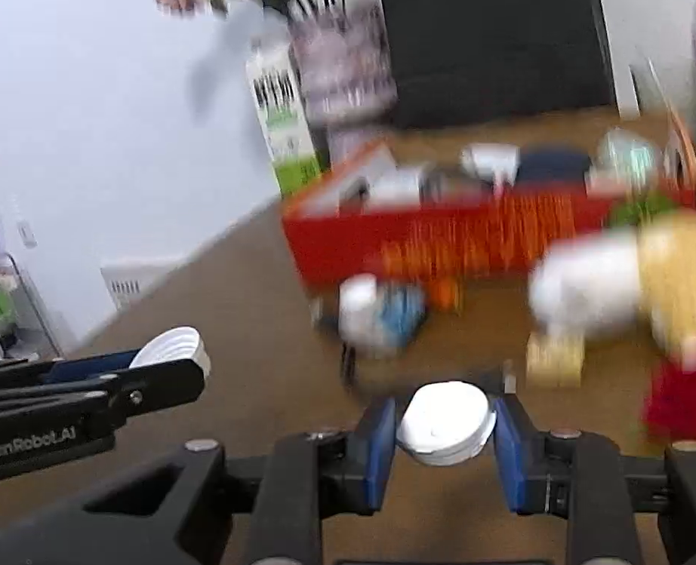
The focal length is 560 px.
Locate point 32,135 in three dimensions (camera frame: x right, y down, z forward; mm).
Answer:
(-856, -375, 1290)

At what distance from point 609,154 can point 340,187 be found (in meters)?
0.26

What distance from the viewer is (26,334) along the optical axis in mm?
1783

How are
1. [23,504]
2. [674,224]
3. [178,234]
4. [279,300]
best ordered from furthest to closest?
[178,234], [279,300], [23,504], [674,224]

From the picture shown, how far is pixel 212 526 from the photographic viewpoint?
80 mm

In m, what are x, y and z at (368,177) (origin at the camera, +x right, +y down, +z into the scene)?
(0.020, -0.110, 0.588)

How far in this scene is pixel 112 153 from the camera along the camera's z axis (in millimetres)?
1152

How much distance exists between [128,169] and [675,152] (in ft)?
3.48

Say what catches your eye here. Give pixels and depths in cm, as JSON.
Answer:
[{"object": "small white rounded case", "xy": [445, 422], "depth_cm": 11.9}]

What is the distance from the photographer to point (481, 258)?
0.40 meters

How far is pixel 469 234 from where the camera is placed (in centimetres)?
39.6

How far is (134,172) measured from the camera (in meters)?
1.14

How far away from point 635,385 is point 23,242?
1779 millimetres

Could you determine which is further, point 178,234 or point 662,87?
point 178,234

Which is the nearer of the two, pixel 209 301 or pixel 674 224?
pixel 674 224

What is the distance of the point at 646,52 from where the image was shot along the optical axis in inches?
22.85

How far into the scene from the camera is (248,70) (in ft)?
2.47

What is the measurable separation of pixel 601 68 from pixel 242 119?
61.4 cm
